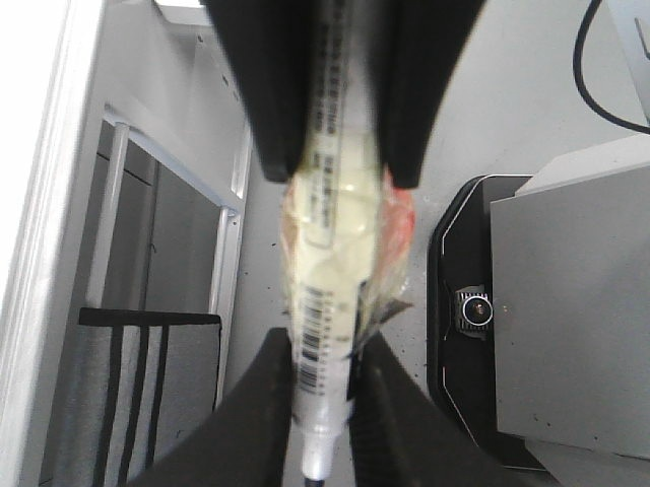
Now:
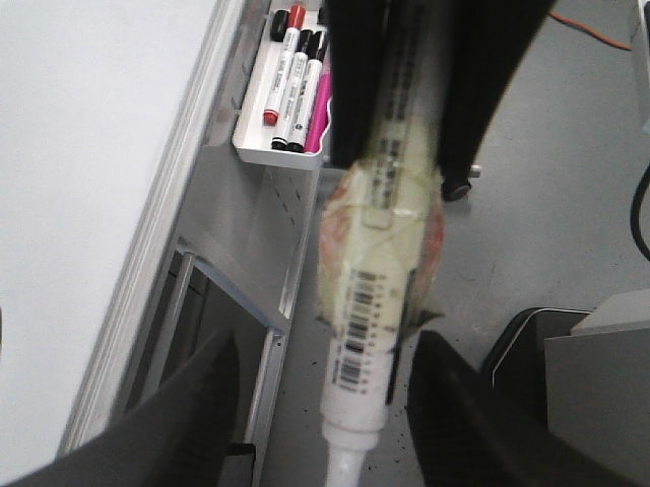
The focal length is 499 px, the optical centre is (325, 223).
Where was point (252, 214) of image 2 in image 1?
[189, 86]
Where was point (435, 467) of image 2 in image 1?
on the gripper
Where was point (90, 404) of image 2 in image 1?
[29, 269]
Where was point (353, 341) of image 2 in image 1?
moved
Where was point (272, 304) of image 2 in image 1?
[223, 184]
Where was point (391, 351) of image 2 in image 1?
moved
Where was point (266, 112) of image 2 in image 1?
out of view
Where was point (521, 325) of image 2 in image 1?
[469, 192]
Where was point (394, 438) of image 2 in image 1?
hidden
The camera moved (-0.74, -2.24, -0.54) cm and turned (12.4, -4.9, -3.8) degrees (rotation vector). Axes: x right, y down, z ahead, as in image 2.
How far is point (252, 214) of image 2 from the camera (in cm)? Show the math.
Match in image 1: (189, 86)
Lens distortion: small
With the camera's turn undone = (189, 86) rotated by (-12.4, 4.9, 3.8) degrees = (243, 192)
Disparity in y = 192 - 214 = -22 px
Pixels from centre = 192 - 223 = -31 px
Depth = (focal length * move down - pixels from centre * move ahead) / disparity = (499 * (-2.24) - (-31) * (-0.54)) / (-22) = (-1117.76 - 16.74) / (-22) = -1134.5 / (-22) = 51.6 cm
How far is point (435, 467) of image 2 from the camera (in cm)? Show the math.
Match in image 1: it moves with the camera, so can't triangulate
Depth ≈ 9.6 cm
